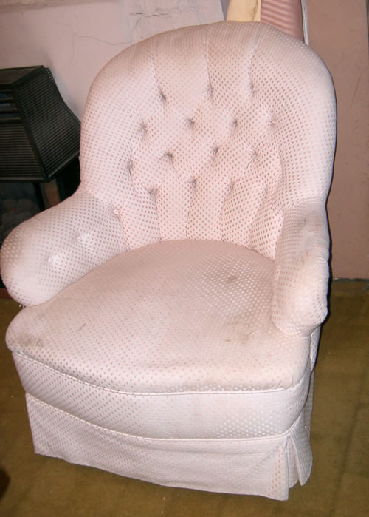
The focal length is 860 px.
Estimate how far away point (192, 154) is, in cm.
200.1
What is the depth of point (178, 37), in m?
1.95
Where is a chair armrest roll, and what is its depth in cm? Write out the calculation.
Location: (301, 270)
Edge pixels: (295, 333), (308, 200)
Size in the image = √((308 − 295)² + (333 − 200)²) = 134 px
True size ≈ 25.1 cm
Depth = focal length × true size / size in the image = 860 × 25.1 / 134 = 161.1 cm
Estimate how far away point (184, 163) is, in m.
2.01
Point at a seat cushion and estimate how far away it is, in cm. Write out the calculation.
Location: (166, 345)
Edge pixels: (7, 338), (308, 353)
Size in the image = √((308 − 7)² + (353 − 338)²) = 301 px
True size ≈ 59.4 cm
Depth = focal length × true size / size in the image = 860 × 59.4 / 301 = 169.7 cm
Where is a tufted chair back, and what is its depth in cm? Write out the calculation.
Location: (209, 134)
Edge pixels: (83, 166), (333, 103)
Size in the image = √((333 − 83)² + (166 − 103)²) = 258 px
True size ≈ 58.6 cm
Depth = focal length × true size / size in the image = 860 × 58.6 / 258 = 195.3 cm
